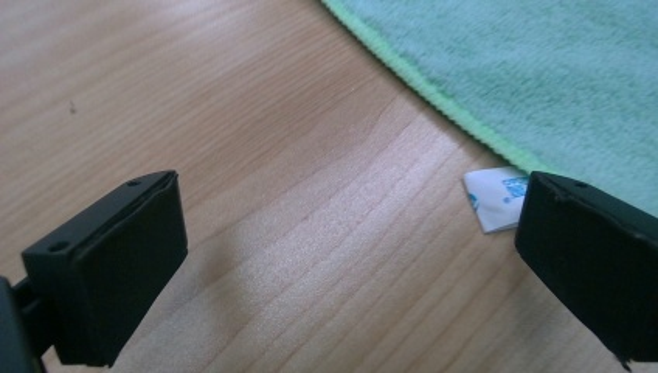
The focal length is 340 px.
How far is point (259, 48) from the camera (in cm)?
14.2
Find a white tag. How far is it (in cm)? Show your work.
Location: (497, 185)
Opposite edges: (493, 168), (504, 229)
Span in the image = √((504 − 493)² + (229 − 168)²) = 62 px
Real span ≈ 2.1 cm
Depth = focal length × real span ÷ span in the image = 340 × 2.1 ÷ 62 = 11.5 cm
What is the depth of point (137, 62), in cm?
14.2
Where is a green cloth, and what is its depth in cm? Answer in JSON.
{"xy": [536, 70], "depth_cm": 13.1}
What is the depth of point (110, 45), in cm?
14.7
